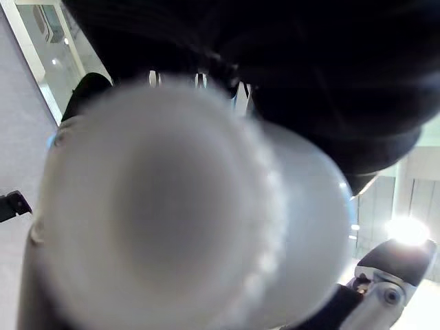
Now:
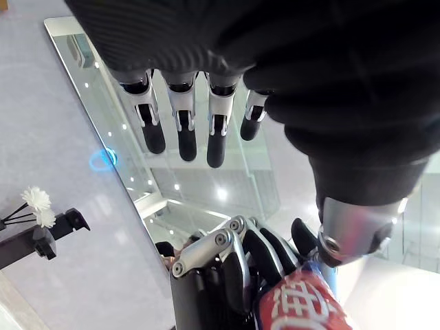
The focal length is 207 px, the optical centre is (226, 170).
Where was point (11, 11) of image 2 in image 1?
out of view
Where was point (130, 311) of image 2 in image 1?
hidden
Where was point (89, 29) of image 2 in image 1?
on the gripper
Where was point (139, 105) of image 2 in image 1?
moved
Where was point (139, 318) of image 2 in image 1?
hidden
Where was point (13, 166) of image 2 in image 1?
out of view
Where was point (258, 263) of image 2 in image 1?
moved
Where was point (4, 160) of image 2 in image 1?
out of view
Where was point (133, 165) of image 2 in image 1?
hidden
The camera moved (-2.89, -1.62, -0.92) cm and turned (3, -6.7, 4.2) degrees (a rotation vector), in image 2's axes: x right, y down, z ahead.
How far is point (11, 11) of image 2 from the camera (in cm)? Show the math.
Same point in image 1: out of view, so can't triangulate
Estimated depth ≈ 38.3 cm
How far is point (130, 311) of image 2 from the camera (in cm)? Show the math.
Same point in image 1: hidden, so can't triangulate
Estimated depth ≈ 52.2 cm
